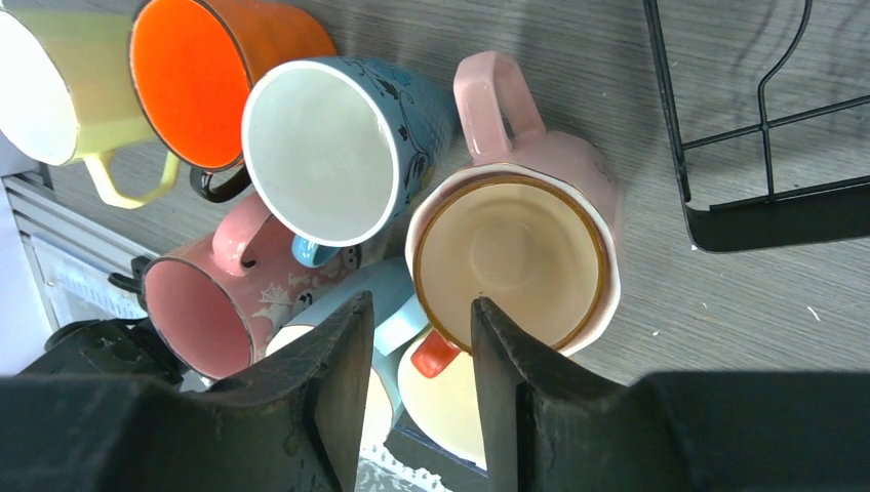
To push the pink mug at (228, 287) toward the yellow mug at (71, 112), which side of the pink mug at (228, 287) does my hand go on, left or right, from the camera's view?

right

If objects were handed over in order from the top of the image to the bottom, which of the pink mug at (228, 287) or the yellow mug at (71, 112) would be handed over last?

the pink mug

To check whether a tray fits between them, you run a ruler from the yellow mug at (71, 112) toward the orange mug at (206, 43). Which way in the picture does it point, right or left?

right

